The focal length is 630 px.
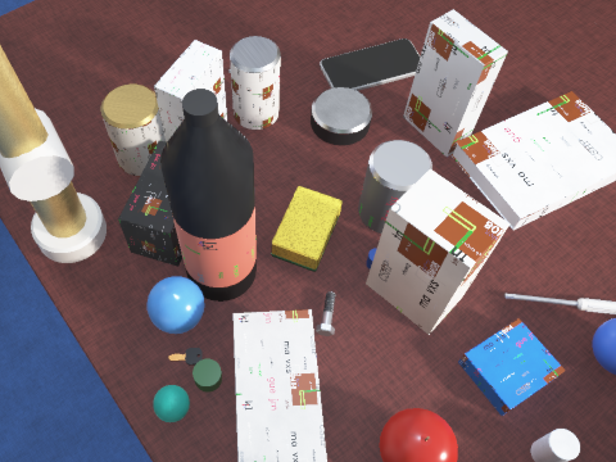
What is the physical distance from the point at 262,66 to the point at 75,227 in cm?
31.1

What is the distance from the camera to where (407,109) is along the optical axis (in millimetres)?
911

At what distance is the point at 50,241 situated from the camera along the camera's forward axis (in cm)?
75.4

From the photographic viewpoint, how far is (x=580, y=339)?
772 mm

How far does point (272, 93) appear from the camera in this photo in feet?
2.784

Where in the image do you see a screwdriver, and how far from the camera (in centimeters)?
[581,304], 78.0 centimeters

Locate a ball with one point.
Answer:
(176, 304)

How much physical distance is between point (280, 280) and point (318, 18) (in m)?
0.476

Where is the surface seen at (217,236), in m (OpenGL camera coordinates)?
(-0.092, -0.006, -0.630)

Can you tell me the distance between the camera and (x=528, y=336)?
0.738 meters

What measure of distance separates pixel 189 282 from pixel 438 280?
275 mm

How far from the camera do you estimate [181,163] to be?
55.4cm

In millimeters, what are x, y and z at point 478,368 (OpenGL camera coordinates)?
(186, -152, -715)

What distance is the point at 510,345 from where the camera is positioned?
28.79 inches

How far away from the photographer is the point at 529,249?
83.0 centimetres

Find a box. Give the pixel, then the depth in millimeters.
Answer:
(277, 397), 641 millimeters
